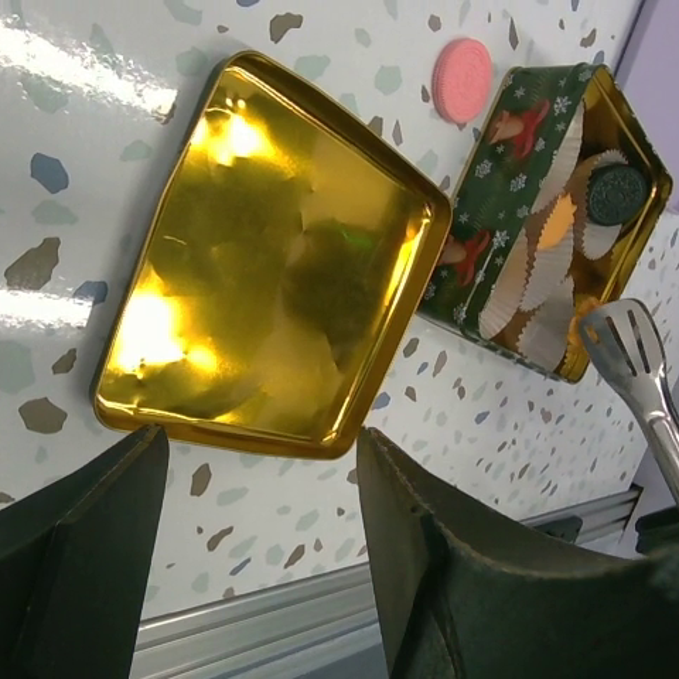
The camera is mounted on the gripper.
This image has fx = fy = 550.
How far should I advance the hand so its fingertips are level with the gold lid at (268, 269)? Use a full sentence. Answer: Looking down the gripper's axis, the fingertips are behind the gold lid at (268, 269) by 5.4 inches.
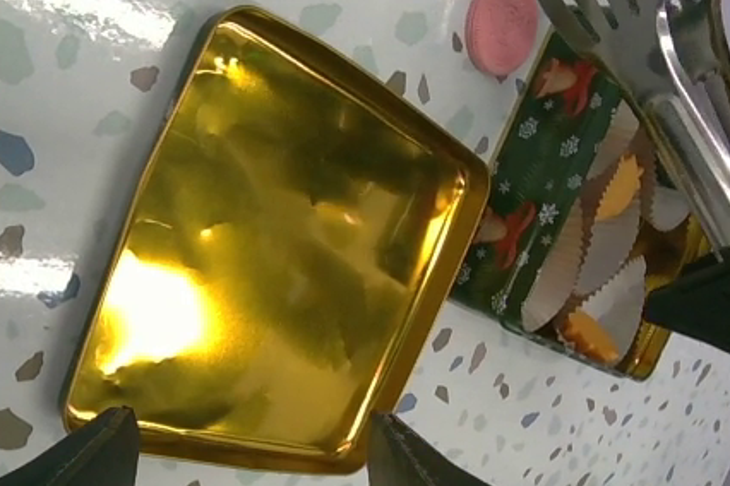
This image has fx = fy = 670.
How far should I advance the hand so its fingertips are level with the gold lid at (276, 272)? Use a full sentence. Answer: Looking down the gripper's axis, the fingertips are behind the gold lid at (276, 272) by 5.0 inches.
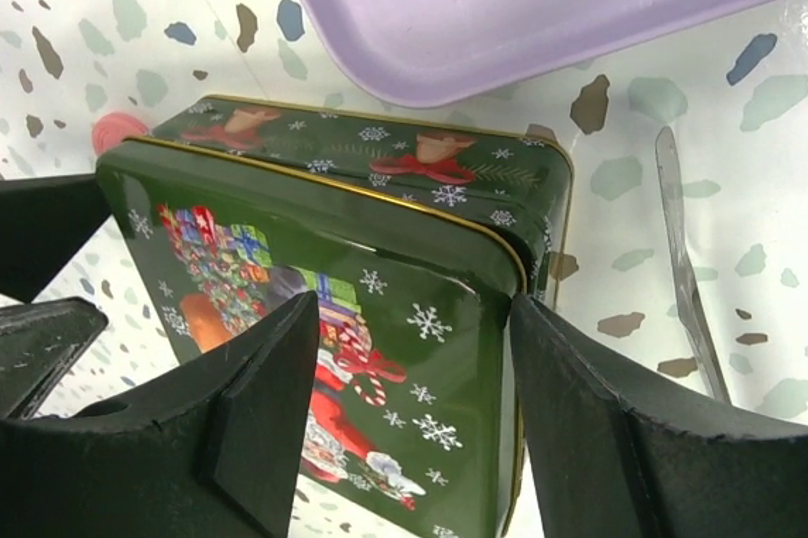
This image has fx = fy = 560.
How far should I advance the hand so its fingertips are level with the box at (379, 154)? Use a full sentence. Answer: Looking down the gripper's axis, the fingertips are behind the box at (379, 154) by 2.4 inches.
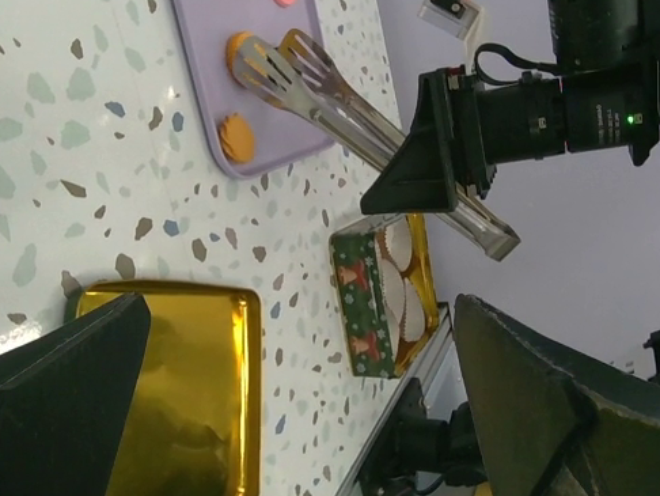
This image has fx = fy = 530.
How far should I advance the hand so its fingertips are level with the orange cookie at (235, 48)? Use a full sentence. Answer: Looking down the gripper's axis, the fingertips are behind the orange cookie at (235, 48) by 12.9 inches.
